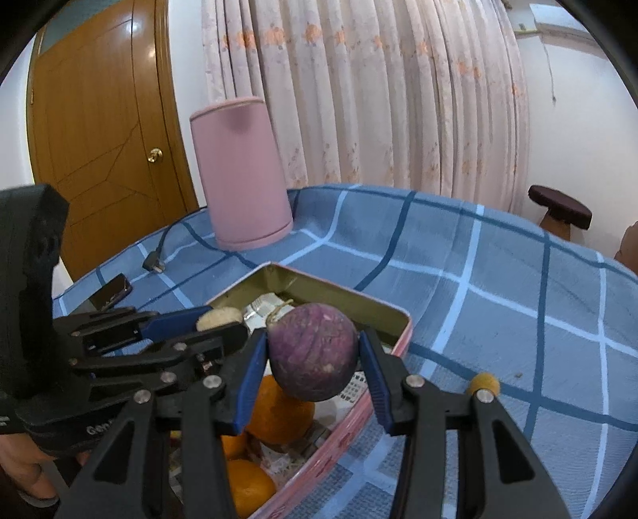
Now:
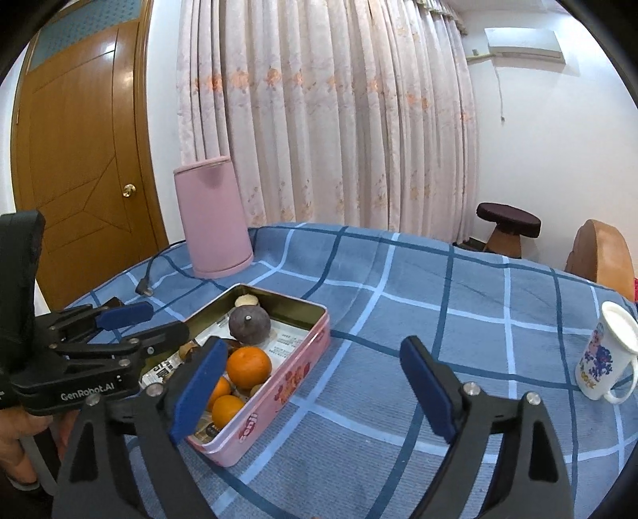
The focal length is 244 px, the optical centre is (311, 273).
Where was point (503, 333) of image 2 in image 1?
[598, 356]
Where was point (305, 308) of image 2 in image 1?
[373, 308]
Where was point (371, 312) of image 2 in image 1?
[459, 315]
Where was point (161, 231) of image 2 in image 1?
[191, 197]
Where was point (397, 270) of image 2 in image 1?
[485, 254]
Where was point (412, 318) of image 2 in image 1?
[508, 328]
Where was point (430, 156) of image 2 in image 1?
[482, 129]
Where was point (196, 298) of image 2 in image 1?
[214, 277]
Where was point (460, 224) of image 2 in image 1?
[510, 206]
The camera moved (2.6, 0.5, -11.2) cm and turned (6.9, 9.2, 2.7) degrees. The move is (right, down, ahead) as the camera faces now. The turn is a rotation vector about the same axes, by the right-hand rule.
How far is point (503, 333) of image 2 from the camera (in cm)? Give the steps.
In image 1: (598, 356)
Lens distortion: too large to triangulate
Depth by eye ~ 24.7 cm
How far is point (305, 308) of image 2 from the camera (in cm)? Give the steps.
In image 1: (373, 308)
Lens distortion: small
With the camera's turn undone = (373, 308) rotated by (-6.9, -9.2, -2.7) degrees = (336, 335)
Parallax in x = 336 - 305 = 31 px
Pixels from centre = 336 - 311 = 25 px
Depth = (focal length * move right - pixels from centre * move ahead) / parallax = (244 * 2.6 - 25 * (-11.2)) / 31 = (634.4 - (-280)) / 31 = 914.4 / 31 = 29.5 cm
